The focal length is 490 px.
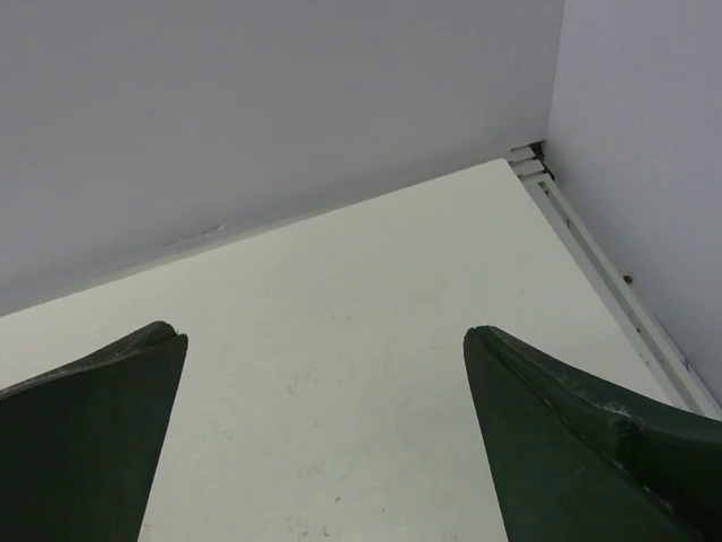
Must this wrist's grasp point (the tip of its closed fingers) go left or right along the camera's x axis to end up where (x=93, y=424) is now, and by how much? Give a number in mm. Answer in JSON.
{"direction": "left", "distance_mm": 40}

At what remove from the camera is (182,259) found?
67.2cm

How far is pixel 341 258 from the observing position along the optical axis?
0.618m

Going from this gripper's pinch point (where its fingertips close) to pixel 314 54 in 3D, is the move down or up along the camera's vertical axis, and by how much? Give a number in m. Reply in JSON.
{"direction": "up", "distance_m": 0.252}

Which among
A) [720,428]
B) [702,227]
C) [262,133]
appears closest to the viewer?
[720,428]

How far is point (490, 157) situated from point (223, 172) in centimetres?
36.2

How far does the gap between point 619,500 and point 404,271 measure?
51.6 centimetres

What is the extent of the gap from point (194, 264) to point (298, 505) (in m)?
0.353

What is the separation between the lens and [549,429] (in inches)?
3.72

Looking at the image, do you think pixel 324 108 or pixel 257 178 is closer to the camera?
pixel 324 108

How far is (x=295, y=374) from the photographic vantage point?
531 millimetres

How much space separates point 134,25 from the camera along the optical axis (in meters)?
0.460

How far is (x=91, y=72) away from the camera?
48.3 centimetres

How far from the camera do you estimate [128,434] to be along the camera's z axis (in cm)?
10.8

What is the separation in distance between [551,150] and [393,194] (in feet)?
0.740

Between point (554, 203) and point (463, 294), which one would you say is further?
point (554, 203)

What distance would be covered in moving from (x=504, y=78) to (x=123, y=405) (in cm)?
60.8

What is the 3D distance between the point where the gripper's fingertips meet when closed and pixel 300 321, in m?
0.428

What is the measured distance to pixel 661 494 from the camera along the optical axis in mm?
64

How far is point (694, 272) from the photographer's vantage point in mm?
459

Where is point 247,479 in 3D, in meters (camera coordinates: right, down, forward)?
(-0.111, 0.203, 0.470)

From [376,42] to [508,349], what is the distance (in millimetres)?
492

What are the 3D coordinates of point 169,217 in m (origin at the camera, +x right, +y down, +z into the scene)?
(-0.259, -0.073, 0.648)

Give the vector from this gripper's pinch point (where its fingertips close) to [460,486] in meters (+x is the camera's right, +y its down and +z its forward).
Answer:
(0.099, 0.171, 0.286)

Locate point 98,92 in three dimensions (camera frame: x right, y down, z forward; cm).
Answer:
(-27.9, -19.0, 50.0)

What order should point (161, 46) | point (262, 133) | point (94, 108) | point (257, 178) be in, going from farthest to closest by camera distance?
point (257, 178) → point (262, 133) → point (94, 108) → point (161, 46)

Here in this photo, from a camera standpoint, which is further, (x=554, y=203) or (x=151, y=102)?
(x=554, y=203)
